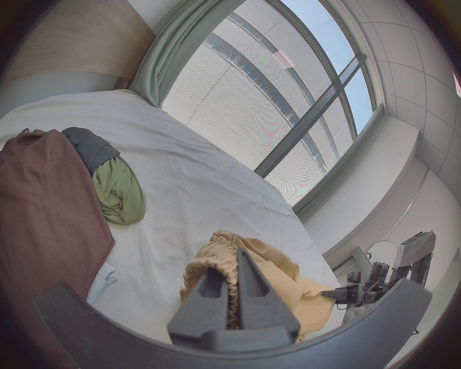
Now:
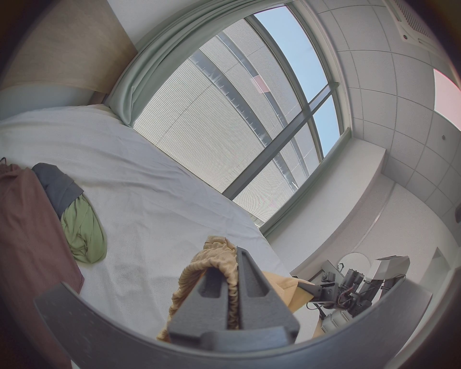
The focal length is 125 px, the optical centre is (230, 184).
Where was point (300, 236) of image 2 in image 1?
[331, 219]
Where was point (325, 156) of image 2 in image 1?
[358, 134]
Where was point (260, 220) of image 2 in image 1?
[291, 200]
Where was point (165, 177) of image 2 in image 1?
[199, 152]
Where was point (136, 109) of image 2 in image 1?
[162, 91]
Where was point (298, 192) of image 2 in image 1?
[329, 174]
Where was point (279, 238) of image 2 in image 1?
[311, 219]
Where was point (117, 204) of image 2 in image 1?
[156, 168]
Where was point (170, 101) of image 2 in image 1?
[195, 81]
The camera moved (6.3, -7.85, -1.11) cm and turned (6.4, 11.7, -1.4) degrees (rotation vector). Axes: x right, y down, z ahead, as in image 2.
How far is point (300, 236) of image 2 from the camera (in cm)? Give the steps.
Match in image 1: (331, 219)
Lens distortion: too large to triangulate
Estimated depth ≈ 173.4 cm
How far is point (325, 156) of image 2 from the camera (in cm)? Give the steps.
Match in image 1: (358, 134)
Lens distortion: too large to triangulate
Estimated depth ≈ 190.6 cm
